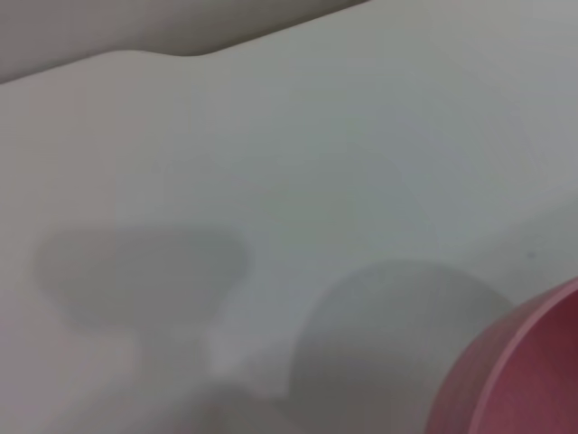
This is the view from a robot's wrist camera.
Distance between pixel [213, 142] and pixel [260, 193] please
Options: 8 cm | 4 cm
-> 4 cm
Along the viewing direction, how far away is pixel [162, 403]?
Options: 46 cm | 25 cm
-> 25 cm
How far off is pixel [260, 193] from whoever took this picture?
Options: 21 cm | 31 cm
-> 31 cm
